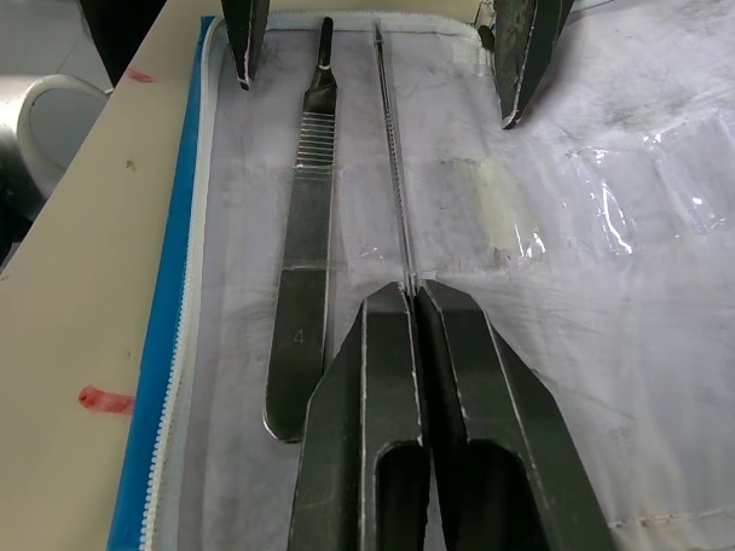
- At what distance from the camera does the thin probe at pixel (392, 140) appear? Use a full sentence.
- From the look of it, the thin probe at pixel (392, 140) is 12.8 centimeters from the camera.
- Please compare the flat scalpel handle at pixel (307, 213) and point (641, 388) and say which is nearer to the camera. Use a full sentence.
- Checking the flat scalpel handle at pixel (307, 213) against point (641, 388), the one with less depth is point (641, 388).
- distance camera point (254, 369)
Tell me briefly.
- Point (254, 369) has a depth from the camera of 9.3 centimeters.
